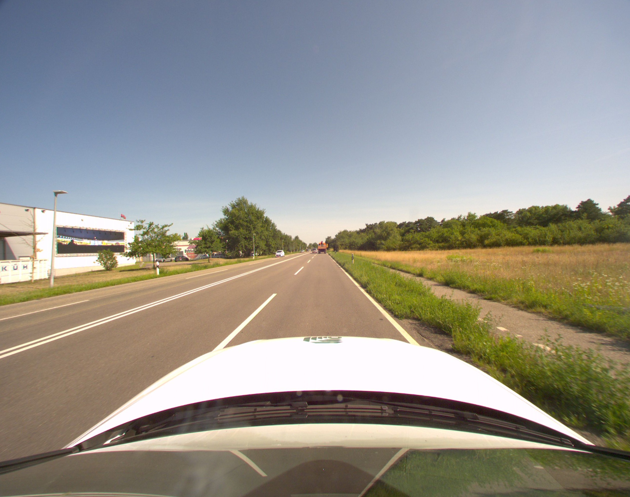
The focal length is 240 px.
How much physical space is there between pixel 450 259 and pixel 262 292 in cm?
1416

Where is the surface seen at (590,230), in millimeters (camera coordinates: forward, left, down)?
(40999, -47140, -2819)

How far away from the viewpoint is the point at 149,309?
20.2 ft

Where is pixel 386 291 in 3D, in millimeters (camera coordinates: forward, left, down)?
(6993, -1989, 1306)

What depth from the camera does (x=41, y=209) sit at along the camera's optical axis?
32035 mm

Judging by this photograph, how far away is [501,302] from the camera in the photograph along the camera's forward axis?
6455 millimetres

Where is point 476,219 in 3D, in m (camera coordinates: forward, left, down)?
(70.83, -47.21, -8.34)

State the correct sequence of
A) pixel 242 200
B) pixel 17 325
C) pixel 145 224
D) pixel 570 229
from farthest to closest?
1. pixel 242 200
2. pixel 570 229
3. pixel 145 224
4. pixel 17 325

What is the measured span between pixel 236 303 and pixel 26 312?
634 centimetres

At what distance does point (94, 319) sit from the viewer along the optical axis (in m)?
5.39

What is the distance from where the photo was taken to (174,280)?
13.9 m

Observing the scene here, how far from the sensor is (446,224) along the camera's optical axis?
71.0 metres

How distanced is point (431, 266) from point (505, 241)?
48.3 metres

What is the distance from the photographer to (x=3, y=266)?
23198mm

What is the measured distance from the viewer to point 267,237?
75070 mm

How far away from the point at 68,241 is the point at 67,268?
157 inches

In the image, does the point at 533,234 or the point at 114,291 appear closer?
the point at 114,291

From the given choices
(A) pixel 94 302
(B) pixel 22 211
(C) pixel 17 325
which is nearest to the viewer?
(C) pixel 17 325

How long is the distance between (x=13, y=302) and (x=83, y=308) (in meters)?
4.62

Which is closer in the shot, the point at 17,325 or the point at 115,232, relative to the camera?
the point at 17,325

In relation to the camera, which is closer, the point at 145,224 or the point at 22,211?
the point at 145,224

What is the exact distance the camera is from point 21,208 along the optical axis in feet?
98.4

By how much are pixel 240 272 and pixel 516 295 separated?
14993 millimetres
